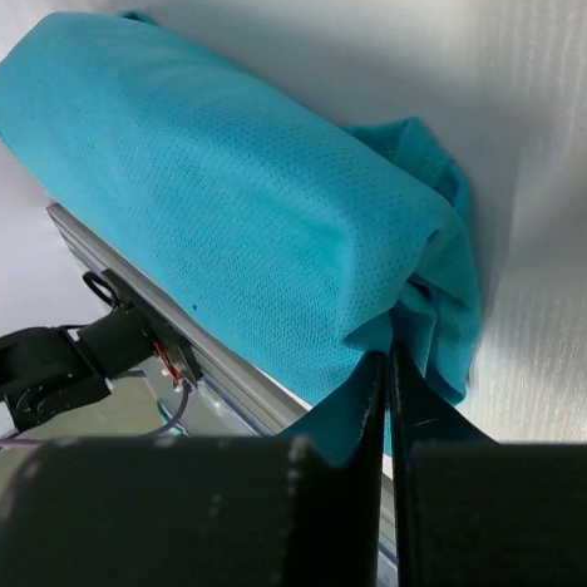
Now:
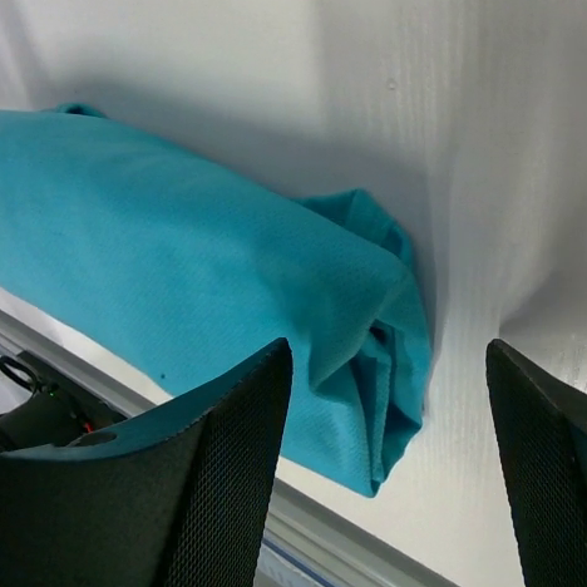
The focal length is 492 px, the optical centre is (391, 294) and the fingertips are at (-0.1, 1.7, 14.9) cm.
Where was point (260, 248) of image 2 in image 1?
[285, 174]
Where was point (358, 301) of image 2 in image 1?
[390, 245]
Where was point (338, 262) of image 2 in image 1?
[367, 194]
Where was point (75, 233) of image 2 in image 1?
[104, 146]
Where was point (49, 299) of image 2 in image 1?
[86, 214]
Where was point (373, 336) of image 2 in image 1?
[416, 291]
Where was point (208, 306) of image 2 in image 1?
[239, 234]
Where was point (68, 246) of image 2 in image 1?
[99, 159]
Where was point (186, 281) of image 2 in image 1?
[214, 204]
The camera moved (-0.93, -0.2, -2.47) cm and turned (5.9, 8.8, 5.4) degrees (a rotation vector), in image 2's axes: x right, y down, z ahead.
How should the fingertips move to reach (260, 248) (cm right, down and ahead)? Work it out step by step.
Same point in image 1: (285, 174)
Lens distortion: small
Corrected for the turn = (285, 174) rotated by (-5.9, -8.8, -5.4) degrees = (196, 237)
Disparity in x = 196 - 260 = -64 px
Pixels from centre = 196 - 391 = -195 px
Depth = (focal length · move right - pixels from centre · move ahead) / disparity = (492 · (-0.93) - (-195) · (-2.47)) / (-64) = (-457.56 - 481.65) / (-64) = -939.21 / (-64) = 14.7 cm
Right of the camera = (x - centre x) · depth / focal length = (260 - 391) · 14.7 / 492 = -3.9 cm
Down from the camera = (y - centre y) · depth / focal length = (248 - 294) · 14.7 / 492 = -1.4 cm
Offset = (right, down, depth) - fingertips = (-3.9, -1.4, 14.7) - (-0.1, 1.7, 14.9) = (-3.8, -3.1, -0.2) cm
Between the fingers? no
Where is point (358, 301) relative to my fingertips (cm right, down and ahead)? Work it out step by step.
Same point in image 1: (390, 245)
Lens distortion: small
Corrected for the turn = (390, 245) rotated by (-5.9, -8.8, -5.4) degrees = (312, 299)
Disparity in x = 312 - 358 = -46 px
Pixels from centre = 312 - 391 = -79 px
Depth = (focal length · move right - pixels from centre · move ahead) / disparity = (492 · (-0.93) - (-79) · (-2.47)) / (-46) = (-457.56 - 195.13) / (-46) = -652.69 / (-46) = 14.2 cm
Right of the camera = (x - centre x) · depth / focal length = (358 - 391) · 14.2 / 492 = -1.0 cm
Down from the camera = (y - centre y) · depth / focal length = (301 - 294) · 14.2 / 492 = 0.2 cm
Offset = (right, down, depth) - fingertips = (-1.0, 0.2, 14.2) - (-0.1, 1.7, 14.9) = (-0.9, -1.5, -0.7) cm
Between the fingers? maybe
